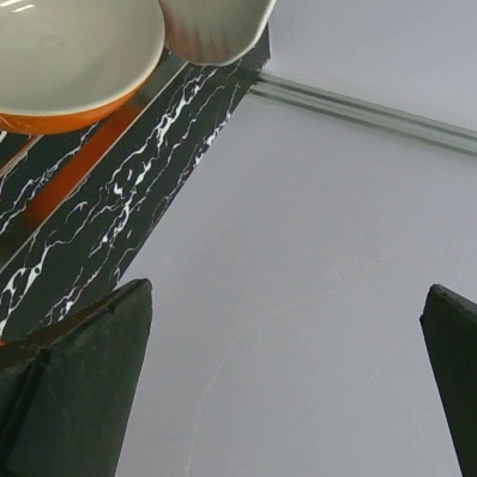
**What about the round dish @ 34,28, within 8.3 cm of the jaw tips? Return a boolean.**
False

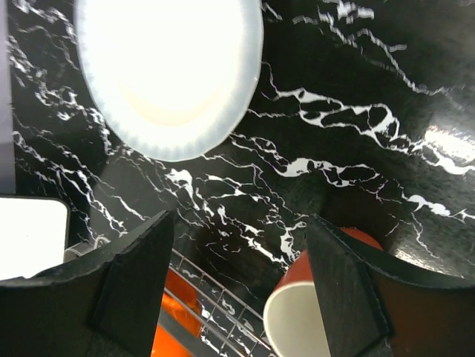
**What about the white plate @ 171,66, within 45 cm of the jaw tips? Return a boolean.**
True

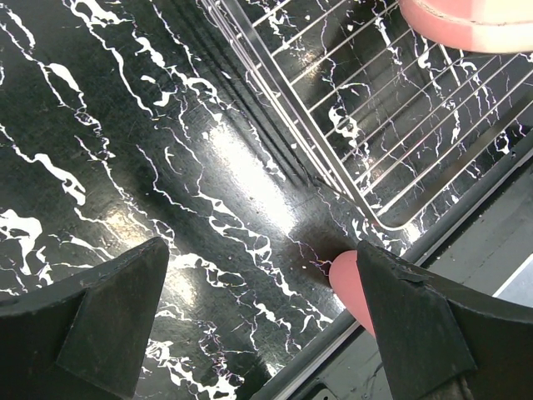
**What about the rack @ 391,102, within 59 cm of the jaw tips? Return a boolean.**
True

